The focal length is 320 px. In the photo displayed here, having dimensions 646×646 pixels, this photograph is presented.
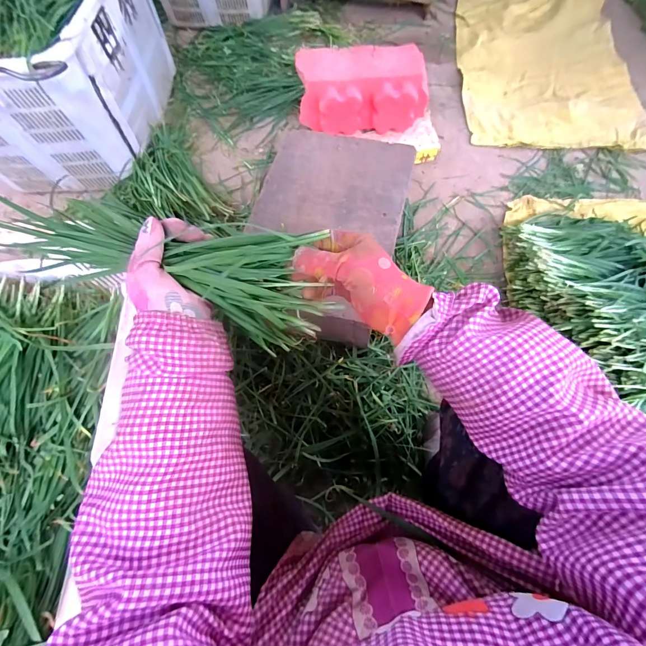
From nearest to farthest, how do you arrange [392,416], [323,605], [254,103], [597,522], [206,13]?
1. [597,522]
2. [323,605]
3. [392,416]
4. [254,103]
5. [206,13]

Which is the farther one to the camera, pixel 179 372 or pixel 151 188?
pixel 151 188

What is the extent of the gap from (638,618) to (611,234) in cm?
83.2

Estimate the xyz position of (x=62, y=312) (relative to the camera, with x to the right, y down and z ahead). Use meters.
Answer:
(-0.430, -0.018, 0.529)

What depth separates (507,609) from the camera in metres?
0.22

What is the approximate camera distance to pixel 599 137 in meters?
0.96

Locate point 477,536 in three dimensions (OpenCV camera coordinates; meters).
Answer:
(0.150, 0.207, 0.311)

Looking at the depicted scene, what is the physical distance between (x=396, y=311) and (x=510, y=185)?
0.88m

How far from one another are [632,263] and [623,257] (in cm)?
2.2

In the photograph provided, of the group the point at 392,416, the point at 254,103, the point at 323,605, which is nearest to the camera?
the point at 323,605

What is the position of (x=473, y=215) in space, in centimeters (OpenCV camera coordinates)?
(41.3, -29.5, 88.1)

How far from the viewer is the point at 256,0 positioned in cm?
116.5

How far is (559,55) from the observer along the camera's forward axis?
1.11m

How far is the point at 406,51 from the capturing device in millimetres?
861

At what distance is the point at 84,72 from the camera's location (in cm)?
69.8

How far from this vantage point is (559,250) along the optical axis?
71.3cm

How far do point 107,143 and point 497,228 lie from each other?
104.1 centimetres

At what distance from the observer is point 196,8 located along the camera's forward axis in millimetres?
1191

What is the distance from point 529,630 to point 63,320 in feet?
2.20

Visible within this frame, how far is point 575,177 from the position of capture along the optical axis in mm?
926

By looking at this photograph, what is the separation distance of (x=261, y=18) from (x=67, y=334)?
54.17 inches

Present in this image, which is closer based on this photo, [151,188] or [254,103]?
[151,188]

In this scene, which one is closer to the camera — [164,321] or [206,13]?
[164,321]
